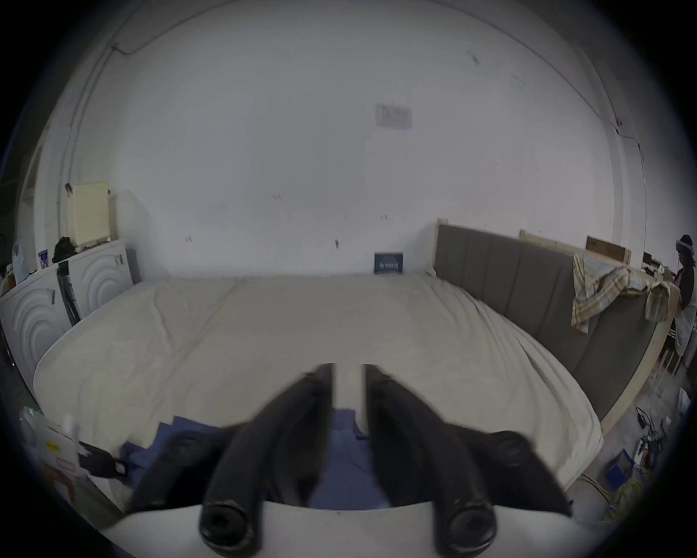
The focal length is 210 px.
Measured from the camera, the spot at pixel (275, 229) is 111.8 centimeters away.
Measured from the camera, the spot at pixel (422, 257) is 124.1 centimeters away.
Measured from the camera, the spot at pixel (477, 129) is 98.8 centimeters away.
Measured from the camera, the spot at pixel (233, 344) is 52.2 centimeters away.
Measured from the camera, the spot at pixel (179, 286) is 92.4 centimeters away.
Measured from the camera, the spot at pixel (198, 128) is 84.9 centimeters away.
